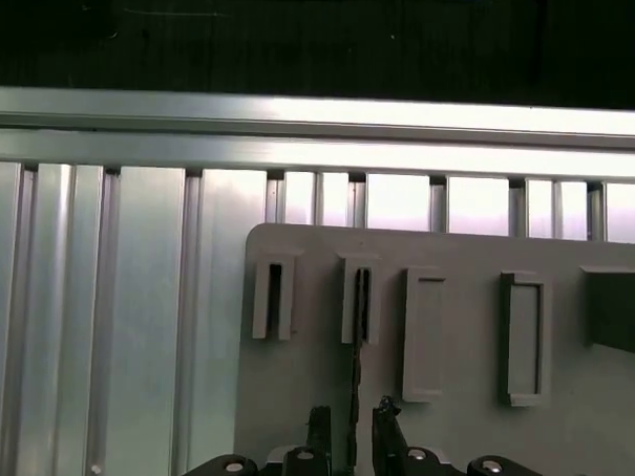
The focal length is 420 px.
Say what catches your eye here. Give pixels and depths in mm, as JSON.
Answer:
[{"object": "grey plate", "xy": [294, 392], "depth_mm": 188}]

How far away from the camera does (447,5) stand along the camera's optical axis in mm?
1041

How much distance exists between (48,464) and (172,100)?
181 mm

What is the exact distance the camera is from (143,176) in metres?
0.200

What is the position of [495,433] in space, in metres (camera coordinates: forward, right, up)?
(0.187, 0.082, -0.090)

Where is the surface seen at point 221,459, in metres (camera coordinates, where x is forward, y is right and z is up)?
(0.107, -0.025, -0.058)

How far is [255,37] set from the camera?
3.326 feet

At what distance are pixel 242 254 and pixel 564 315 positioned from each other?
154mm

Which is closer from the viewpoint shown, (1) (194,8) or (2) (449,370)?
(2) (449,370)

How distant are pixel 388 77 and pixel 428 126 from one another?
2.928 ft

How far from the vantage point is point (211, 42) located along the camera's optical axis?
3.316ft

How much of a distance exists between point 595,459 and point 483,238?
115 mm

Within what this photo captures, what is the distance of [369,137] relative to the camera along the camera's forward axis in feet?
0.672

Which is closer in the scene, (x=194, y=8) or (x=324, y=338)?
(x=324, y=338)

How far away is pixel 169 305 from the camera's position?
0.196 meters

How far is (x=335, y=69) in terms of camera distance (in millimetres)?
1015

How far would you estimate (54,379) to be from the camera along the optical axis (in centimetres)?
19.3

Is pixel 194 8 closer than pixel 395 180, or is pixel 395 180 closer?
pixel 395 180
